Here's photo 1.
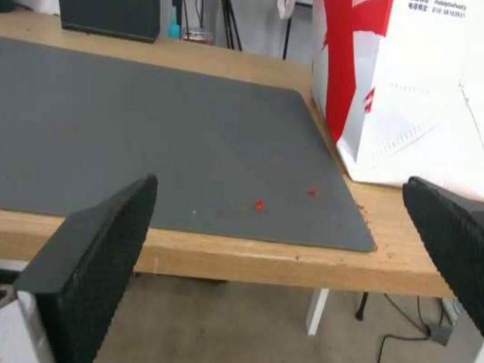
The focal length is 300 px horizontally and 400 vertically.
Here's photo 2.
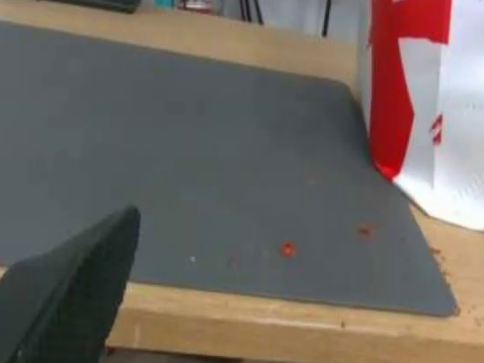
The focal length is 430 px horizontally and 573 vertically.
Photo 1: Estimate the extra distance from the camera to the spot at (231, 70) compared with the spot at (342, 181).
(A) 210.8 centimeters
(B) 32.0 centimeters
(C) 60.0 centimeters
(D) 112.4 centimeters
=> B
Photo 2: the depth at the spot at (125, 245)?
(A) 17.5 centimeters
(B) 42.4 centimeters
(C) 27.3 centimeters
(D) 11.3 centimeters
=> D
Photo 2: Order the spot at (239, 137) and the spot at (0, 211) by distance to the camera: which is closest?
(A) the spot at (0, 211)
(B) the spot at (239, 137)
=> A
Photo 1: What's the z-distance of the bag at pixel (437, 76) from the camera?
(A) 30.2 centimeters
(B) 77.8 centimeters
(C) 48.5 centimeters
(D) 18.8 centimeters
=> A
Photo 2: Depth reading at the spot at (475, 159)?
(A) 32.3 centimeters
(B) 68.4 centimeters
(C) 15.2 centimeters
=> A
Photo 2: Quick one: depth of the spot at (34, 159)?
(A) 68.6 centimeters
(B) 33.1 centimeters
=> B
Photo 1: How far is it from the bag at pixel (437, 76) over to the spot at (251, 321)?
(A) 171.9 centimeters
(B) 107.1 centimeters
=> B
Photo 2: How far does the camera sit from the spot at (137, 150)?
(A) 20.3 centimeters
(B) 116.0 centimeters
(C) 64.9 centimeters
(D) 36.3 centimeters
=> D
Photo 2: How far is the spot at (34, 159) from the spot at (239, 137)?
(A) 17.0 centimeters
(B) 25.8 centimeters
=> A
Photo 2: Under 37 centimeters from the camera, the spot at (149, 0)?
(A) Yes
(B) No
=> B
